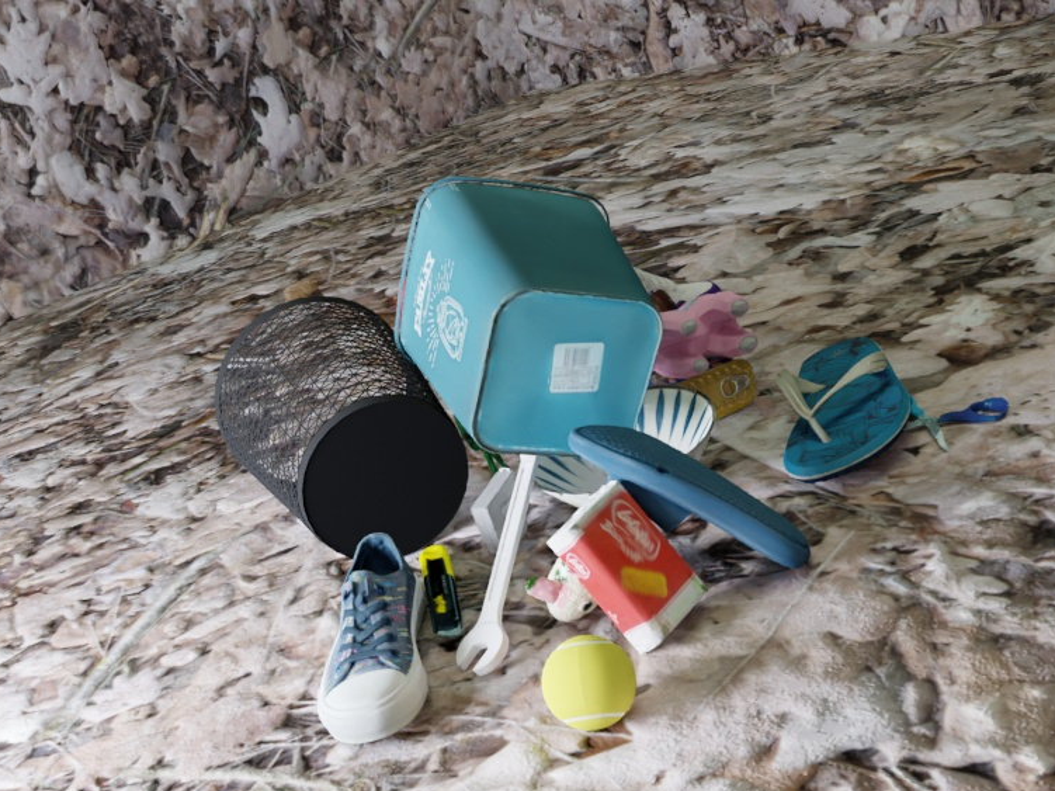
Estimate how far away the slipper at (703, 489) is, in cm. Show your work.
Edges: (576, 428), (795, 568)
Real span across the line of sight ≈ 20.5 cm
Apparent span = √((795 - 576)² + (568 - 428)²) = 260 px
Focal length ≈ 1290 px
Distance from the camera = focal length × real span / apparent span = 1290 × 20.5 / 260 = 101.7 cm
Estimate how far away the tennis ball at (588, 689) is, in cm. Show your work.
Edges: (589, 634), (589, 732)
Real span across the line of sight ≈ 6.7 cm
Apparent span = 732 - 634 = 98 px
Distance from the camera = focal length × real span / apparent span = 1290 × 6.7 / 98 = 88.2 cm
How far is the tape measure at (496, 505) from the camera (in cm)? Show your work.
Edges: (508, 467), (485, 548)
Real span across the line of sight ≈ 7.7 cm
Apparent span = √((508 - 485)² + (548 - 467)²) = 84 px
Distance from the camera = focal length × real span / apparent span = 1290 × 7.7 / 84 = 118.2 cm
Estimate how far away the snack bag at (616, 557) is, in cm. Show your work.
Edges: (579, 507), (679, 623)
Real span across the line of sight ≈ 11.6 cm
Apparent span = √((679 - 579)² + (623 - 507)²) = 153 px
Distance from the camera = focal length × real span / apparent span = 1290 × 11.6 / 153 = 97.8 cm
